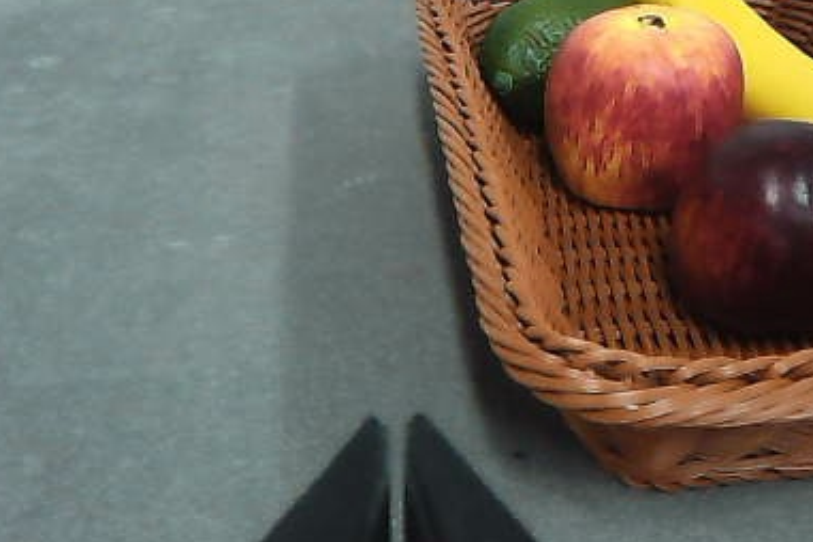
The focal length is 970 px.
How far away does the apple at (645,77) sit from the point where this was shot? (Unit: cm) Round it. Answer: Around 32 centimeters.
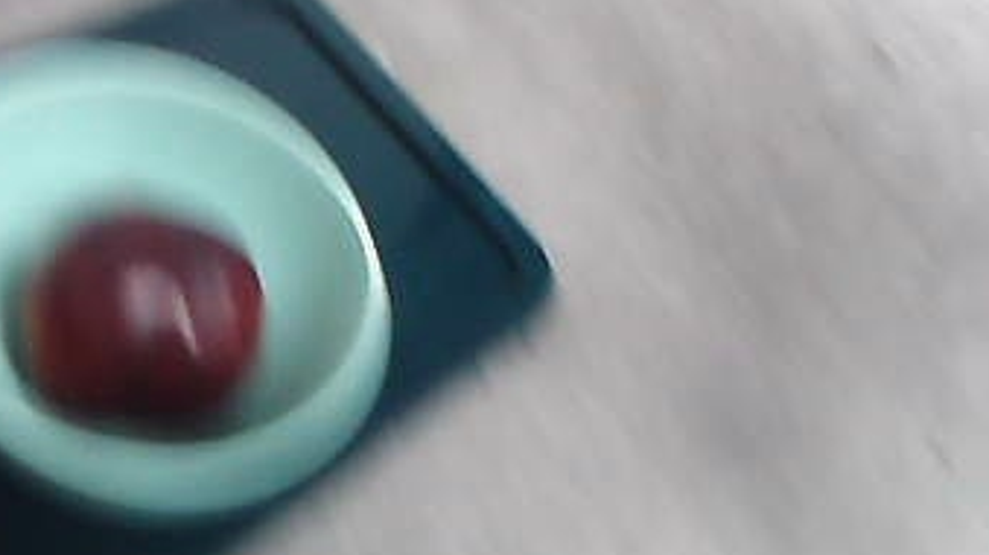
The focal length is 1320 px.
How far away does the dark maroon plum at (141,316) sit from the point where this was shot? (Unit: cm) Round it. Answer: Around 35 centimeters.
